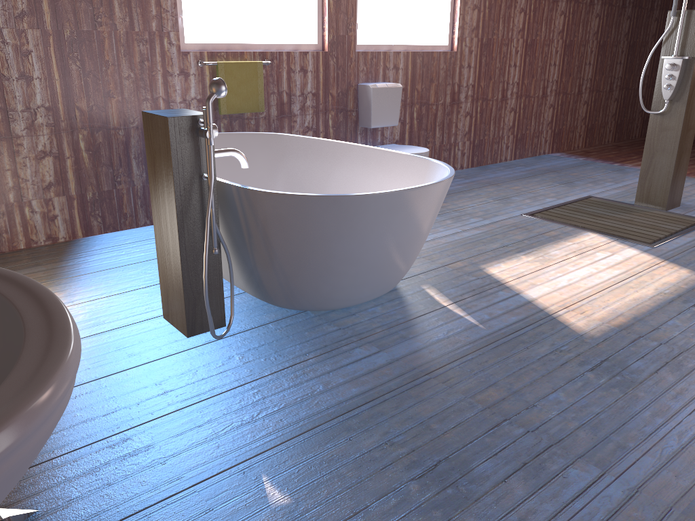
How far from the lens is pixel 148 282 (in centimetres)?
326

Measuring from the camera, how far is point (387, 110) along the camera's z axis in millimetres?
5166

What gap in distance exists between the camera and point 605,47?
291 inches

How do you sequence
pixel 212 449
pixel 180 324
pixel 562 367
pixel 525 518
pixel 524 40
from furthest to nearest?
pixel 524 40 → pixel 180 324 → pixel 562 367 → pixel 212 449 → pixel 525 518

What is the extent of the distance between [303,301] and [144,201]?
6.38 feet

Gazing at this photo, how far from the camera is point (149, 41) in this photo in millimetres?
3934

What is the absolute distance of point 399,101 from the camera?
522cm

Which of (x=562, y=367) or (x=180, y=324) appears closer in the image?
(x=562, y=367)

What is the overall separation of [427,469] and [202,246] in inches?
52.3

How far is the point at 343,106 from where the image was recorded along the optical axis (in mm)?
5079

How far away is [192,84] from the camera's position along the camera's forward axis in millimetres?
4196

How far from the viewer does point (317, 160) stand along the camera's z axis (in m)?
3.85

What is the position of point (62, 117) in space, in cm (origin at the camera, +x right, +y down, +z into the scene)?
(-177, -89, 373)

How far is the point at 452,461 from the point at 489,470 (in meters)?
0.11

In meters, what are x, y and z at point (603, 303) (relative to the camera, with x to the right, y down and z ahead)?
(1.30, 0.22, 3.05)

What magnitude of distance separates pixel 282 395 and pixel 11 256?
234 cm

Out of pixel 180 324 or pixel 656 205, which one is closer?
pixel 180 324

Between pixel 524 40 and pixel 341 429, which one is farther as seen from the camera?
pixel 524 40

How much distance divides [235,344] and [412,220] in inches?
37.4

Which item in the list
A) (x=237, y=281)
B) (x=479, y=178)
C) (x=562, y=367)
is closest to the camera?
(x=562, y=367)

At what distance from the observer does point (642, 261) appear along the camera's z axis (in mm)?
3648

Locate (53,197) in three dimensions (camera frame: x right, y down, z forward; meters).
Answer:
(-1.87, -0.40, 3.82)

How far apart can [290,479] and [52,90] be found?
2987 millimetres
